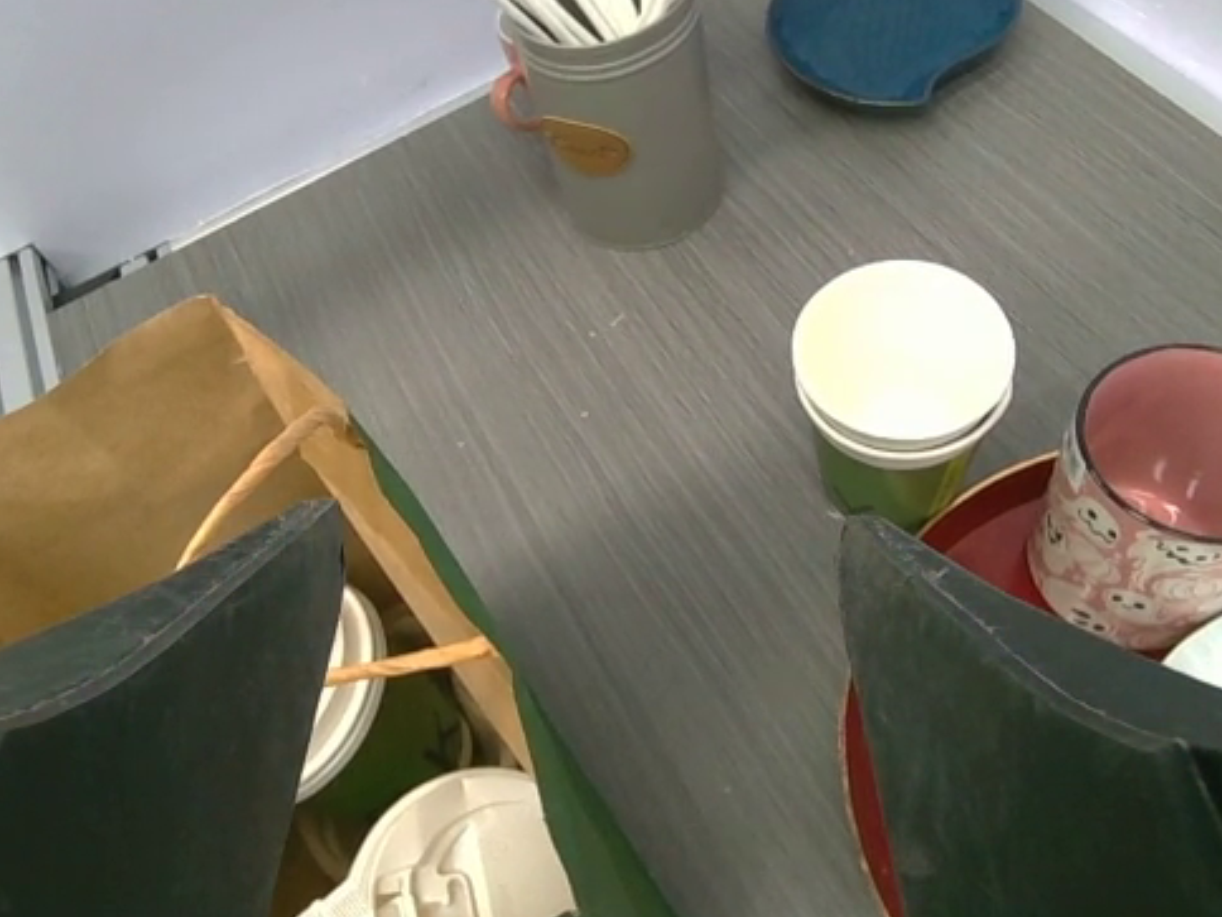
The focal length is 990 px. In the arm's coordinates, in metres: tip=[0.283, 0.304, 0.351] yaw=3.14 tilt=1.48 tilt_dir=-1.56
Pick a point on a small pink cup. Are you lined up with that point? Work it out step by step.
Small pink cup: at (1198, 463)
Where the gripper would land if lowered straight down: (726, 898)
Error right in the image ≈ 0.196 m
Error up in the image ≈ 0.129 m
Image right, in the arm's axes = (cos(yaw), sin(yaw)) = (cos(3.14), sin(3.14)) = (-1.000, 0.002)
Image up, in the arm's axes = (-sin(yaw), cos(yaw)) = (-0.002, -1.000)
Move = error right × image right + error up × image up = 0.196 × (-1.000, 0.002) + 0.129 × (-0.002, -1.000) = (-0.196, -0.129) m
Goal = tip + move = (0.283, 0.304) + (-0.196, -0.129) = (0.087, 0.175) m
Distance to move = √((-0.196)² + (-0.129)²) = 0.235 m
Lined up (within 0.02 m)? 0.235 ≥ 0.02, so no
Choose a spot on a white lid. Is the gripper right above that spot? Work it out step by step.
White lid: at (900, 344)
Where the gripper would land if lowered straight down: (726, 898)
Error right in the image ≈ 0.092 m
Error up in the image ≈ 0.184 m
Image right, in the arm's axes = (cos(yaw), sin(yaw)) = (cos(3.14), sin(3.14)) = (-1.000, 0.002)
Image up, in the arm's axes = (-sin(yaw), cos(yaw)) = (-0.002, -1.000)
Move = error right × image right + error up × image up = 0.092 × (-1.000, 0.002) + 0.184 × (-0.002, -1.000) = (-0.092, -0.184) m
Goal = tip + move = (0.283, 0.304) + (-0.092, -0.184) = (0.191, 0.120) m
Distance to move = √((-0.092)² + (-0.184)²) = 0.206 m
Lined up (within 0.02 m)? 0.206 ≥ 0.02, so no
